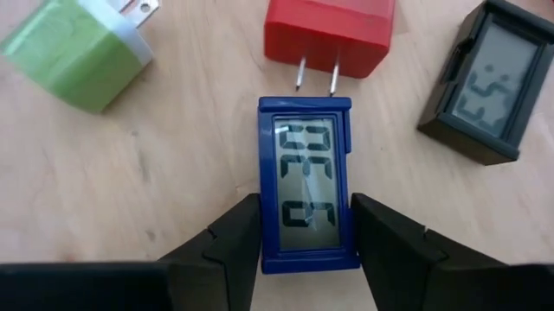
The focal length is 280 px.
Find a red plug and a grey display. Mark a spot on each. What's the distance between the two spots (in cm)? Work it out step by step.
Red plug: at (325, 34), depth ≈ 9.5 cm
Grey display: at (305, 136), depth ≈ 9.6 cm
Gap across the image ≈ 3.6 cm
Depth gap = 9.6 − 9.5 = 0.1 cm
Straight-line distance = √(gap across the image² + depth gap²) = √(3.6² + 0.1²) = 3.6 cm
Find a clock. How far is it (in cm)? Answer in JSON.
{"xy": [476, 116], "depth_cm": 10.5}
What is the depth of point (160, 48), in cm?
11.3
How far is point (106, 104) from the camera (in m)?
0.104
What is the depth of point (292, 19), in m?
0.094
